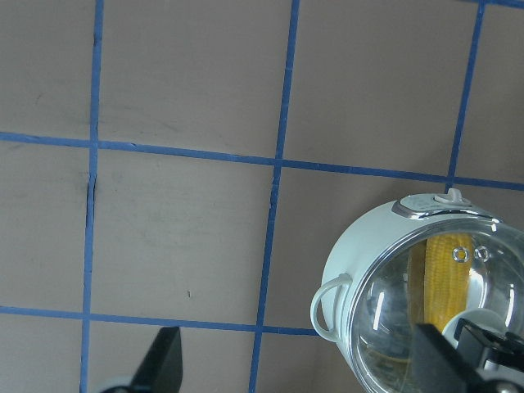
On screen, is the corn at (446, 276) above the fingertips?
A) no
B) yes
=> B) yes
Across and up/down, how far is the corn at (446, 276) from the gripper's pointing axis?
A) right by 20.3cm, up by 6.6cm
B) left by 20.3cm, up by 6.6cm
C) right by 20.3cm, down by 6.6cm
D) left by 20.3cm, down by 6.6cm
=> C) right by 20.3cm, down by 6.6cm
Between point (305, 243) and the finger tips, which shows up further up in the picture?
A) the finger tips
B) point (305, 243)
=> B) point (305, 243)
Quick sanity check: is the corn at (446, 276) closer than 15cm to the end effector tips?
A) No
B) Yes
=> A) No
